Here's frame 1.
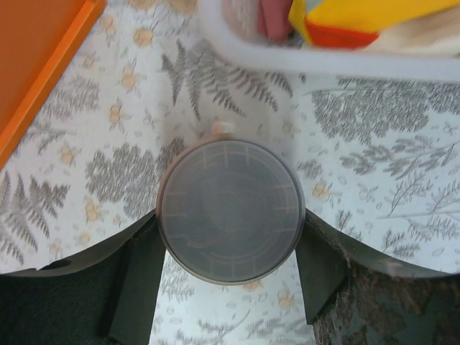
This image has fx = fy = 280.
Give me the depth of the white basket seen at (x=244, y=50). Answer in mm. 157 mm
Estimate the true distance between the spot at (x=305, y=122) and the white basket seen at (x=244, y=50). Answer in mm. 122 mm
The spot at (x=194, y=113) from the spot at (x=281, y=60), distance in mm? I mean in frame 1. 124 mm
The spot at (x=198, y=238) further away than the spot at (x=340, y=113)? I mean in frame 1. no
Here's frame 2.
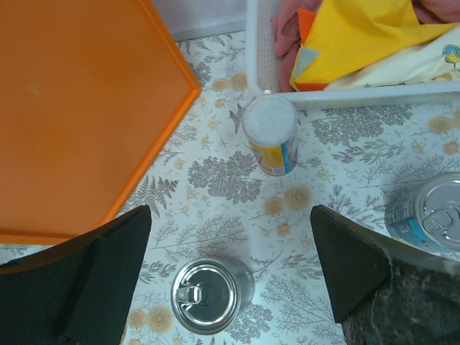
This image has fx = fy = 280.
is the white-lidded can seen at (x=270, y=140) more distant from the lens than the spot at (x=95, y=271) yes
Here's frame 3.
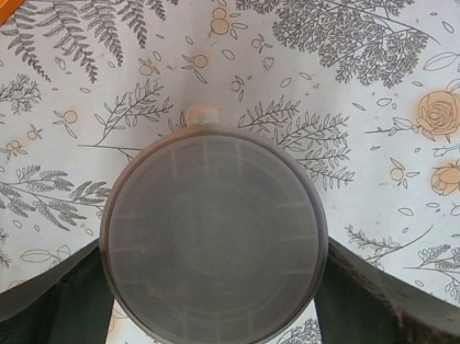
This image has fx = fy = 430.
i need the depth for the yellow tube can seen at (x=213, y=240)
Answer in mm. 121 mm
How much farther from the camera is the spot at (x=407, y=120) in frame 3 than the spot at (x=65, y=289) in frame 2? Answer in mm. 187 mm
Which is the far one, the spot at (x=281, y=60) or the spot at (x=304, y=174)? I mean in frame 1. the spot at (x=304, y=174)
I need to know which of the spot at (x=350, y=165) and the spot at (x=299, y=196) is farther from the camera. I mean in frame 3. the spot at (x=350, y=165)
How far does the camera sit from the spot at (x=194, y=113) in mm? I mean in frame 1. 263 mm
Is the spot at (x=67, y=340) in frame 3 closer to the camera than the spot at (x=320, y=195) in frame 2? yes
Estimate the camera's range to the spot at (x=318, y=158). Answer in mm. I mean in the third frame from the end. 261 mm
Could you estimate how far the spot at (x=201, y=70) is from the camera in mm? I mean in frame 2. 543 mm
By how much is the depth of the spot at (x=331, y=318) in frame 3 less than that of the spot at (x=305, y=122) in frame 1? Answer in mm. 136 mm
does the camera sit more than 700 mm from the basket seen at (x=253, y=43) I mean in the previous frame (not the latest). no
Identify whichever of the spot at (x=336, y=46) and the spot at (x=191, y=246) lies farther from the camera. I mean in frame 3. the spot at (x=336, y=46)
